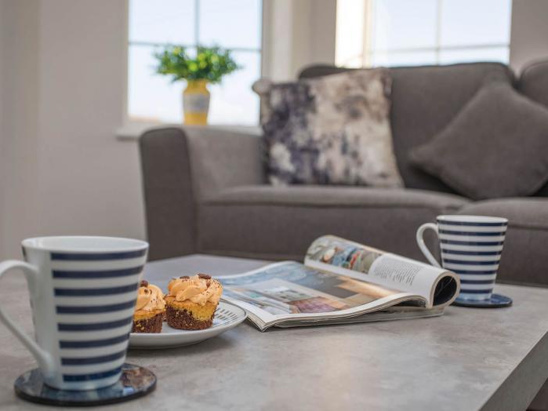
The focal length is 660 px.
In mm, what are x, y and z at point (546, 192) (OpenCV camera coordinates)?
(887, -42, 2139)

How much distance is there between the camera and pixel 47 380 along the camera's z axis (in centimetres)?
47

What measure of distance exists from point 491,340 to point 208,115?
8.75 feet

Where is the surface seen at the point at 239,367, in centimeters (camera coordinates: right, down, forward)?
(-3, 14, 57)

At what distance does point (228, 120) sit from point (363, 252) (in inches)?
104

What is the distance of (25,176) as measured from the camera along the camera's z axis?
294cm

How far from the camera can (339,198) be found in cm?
192

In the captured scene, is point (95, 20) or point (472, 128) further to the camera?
point (95, 20)

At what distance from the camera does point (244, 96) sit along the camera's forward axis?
3.62 metres

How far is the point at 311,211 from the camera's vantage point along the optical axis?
194cm

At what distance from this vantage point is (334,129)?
2.34 metres

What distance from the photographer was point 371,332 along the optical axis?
0.72 metres

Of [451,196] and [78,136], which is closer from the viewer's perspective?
[451,196]

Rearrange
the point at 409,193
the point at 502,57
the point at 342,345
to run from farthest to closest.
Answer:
the point at 502,57 → the point at 409,193 → the point at 342,345

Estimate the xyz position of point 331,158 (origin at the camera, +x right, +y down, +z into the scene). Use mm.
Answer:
(201, -167, 2317)

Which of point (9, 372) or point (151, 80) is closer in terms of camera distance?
point (9, 372)

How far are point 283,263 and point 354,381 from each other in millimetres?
565

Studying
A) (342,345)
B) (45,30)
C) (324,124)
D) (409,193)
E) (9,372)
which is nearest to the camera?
(9,372)

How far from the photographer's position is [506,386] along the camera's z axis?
0.56m

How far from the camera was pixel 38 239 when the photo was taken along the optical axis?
47 cm

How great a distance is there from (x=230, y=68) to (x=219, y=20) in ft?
2.29

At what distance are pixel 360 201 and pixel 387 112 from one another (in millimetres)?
614

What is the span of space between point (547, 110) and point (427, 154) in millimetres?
403
